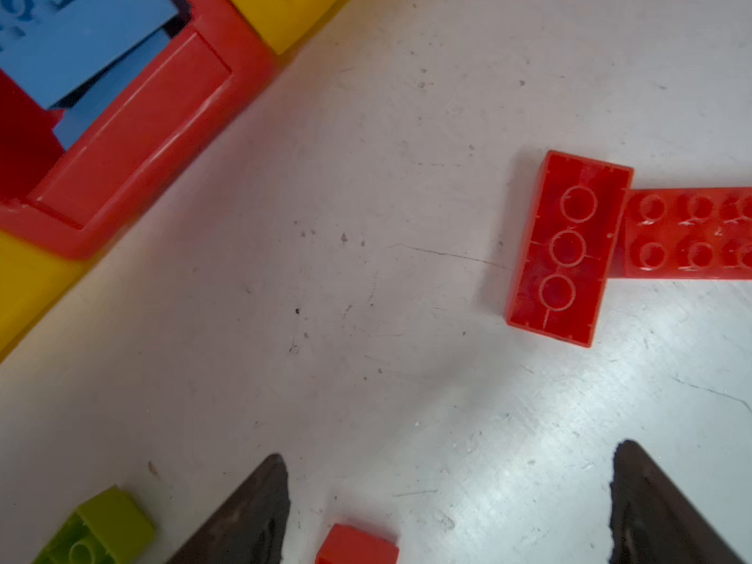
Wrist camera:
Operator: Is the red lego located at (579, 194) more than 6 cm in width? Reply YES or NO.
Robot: NO
